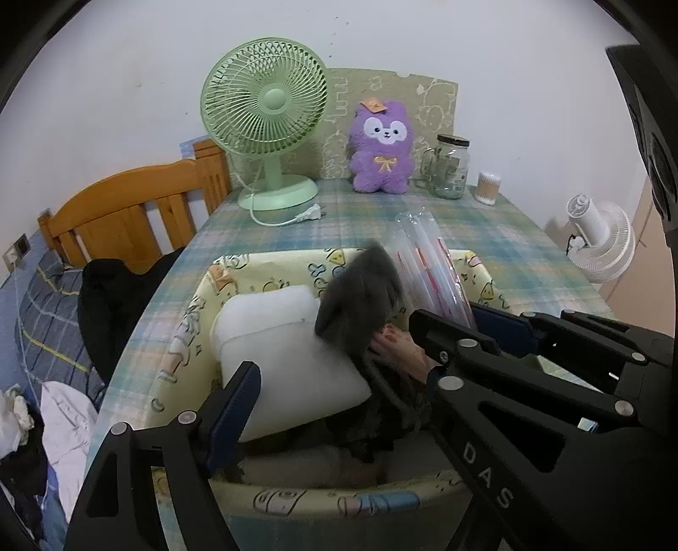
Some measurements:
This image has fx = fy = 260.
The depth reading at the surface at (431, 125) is 50.4 cm.
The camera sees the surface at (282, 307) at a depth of 15.2 cm.
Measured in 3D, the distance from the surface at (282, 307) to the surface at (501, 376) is 12.2 cm.
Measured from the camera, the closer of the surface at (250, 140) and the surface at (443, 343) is the surface at (443, 343).
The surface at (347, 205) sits 47.1 cm from the camera.
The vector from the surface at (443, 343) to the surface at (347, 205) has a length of 42.2 cm.
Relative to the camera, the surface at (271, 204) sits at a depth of 46.4 cm.
